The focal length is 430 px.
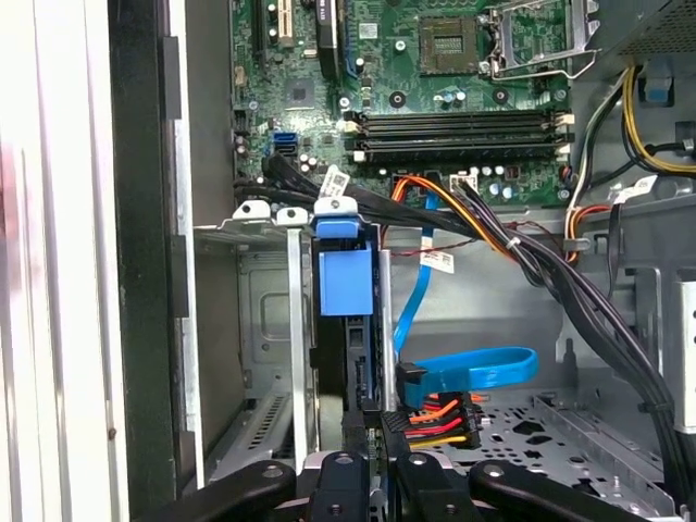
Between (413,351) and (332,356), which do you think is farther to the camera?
(413,351)

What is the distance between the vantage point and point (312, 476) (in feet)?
0.364

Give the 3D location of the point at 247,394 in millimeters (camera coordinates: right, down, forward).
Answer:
(-74, 98, 328)

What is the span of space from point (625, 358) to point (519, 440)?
0.301 ft

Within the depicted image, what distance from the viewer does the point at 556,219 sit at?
320 mm

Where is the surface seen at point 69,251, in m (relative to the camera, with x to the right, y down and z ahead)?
(-0.219, -0.011, 0.339)

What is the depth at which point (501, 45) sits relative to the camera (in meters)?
0.308

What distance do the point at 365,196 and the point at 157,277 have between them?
0.420ft

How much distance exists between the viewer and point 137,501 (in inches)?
6.34

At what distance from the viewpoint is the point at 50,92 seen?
1.107 feet

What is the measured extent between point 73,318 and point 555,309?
37.7 cm

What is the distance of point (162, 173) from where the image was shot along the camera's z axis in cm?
16.0

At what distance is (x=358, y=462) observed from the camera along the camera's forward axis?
0.369ft

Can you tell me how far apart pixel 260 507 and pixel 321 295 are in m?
0.089

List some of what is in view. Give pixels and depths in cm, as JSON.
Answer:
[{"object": "drive cage", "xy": [252, 325], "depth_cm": 33.0}]

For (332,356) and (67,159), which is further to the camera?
(67,159)

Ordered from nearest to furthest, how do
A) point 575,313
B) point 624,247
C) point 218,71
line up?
1. point 575,313
2. point 624,247
3. point 218,71

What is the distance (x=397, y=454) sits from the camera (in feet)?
0.406
